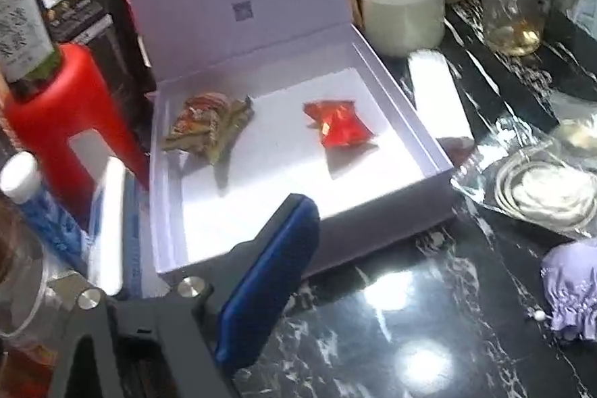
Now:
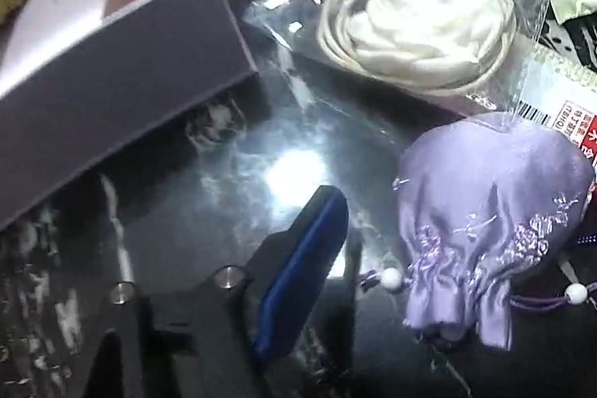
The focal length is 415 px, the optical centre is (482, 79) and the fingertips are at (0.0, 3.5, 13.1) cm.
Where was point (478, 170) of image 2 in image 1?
[585, 262]
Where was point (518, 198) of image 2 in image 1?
out of view
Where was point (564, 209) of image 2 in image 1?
out of view
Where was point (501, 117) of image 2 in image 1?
[593, 240]
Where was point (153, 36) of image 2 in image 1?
[404, 198]
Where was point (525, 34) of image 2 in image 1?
out of view
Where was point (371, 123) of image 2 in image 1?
[524, 243]
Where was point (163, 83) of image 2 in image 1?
[403, 220]
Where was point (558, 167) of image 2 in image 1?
out of view
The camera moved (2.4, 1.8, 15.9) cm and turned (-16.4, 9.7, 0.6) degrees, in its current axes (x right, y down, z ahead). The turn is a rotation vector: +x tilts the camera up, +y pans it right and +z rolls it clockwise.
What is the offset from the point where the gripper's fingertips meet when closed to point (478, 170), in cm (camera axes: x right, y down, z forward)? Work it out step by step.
In image 1: (585, 262)
Lens distortion: too large to triangulate
Depth by eye ≈ 11.6 cm
Right of the camera = (x - centre x) · depth / focal length = (478 - 482) · 11.6 / 415 = -0.1 cm
Down from the camera = (y - centre y) · depth / focal length = (170 - 79) · 11.6 / 415 = 2.5 cm
Offset = (right, down, depth) - fingertips = (-0.1, 2.5, 11.6) - (0.0, 3.5, 13.1) = (-0.1, -1.0, -1.5) cm
Between the fingers? maybe
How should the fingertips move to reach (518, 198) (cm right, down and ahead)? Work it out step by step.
In image 1: out of view, so can't triangulate
Depth by eye ≈ 11.1 cm
Right of the camera = (x - centre x) · depth / focal length = (518 - 482) · 11.1 / 415 = 1.0 cm
Down from the camera = (y - centre y) · depth / focal length = (198 - 79) · 11.1 / 415 = 3.2 cm
Offset = (right, down, depth) - fingertips = (1.0, 3.2, 11.1) - (0.0, 3.5, 13.1) = (1.0, -0.3, -2.0) cm
Between the fingers? yes
